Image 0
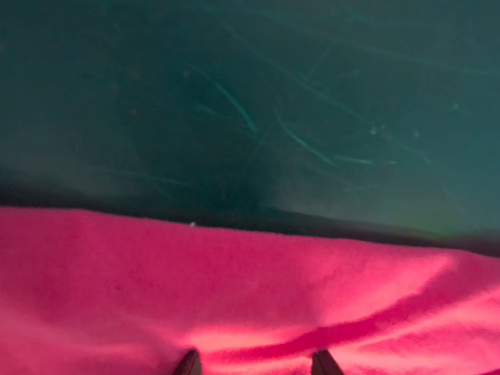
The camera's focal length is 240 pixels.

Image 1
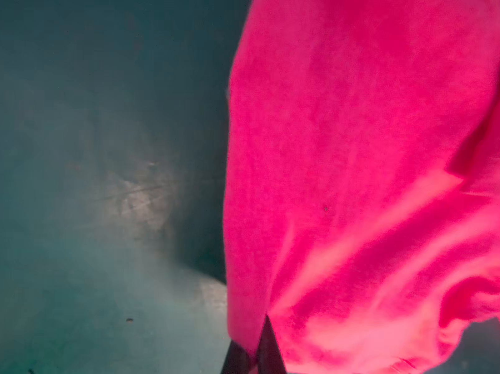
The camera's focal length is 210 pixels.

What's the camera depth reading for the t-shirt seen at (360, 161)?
about 0.085 m
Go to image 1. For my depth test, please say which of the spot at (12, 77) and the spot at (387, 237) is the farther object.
the spot at (387, 237)
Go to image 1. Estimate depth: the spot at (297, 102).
about 0.078 m
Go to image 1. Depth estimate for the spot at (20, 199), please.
about 0.086 m
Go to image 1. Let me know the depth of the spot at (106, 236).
about 0.094 m
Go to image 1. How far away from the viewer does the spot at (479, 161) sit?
about 0.084 m
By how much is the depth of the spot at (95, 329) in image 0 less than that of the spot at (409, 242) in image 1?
0.026 m
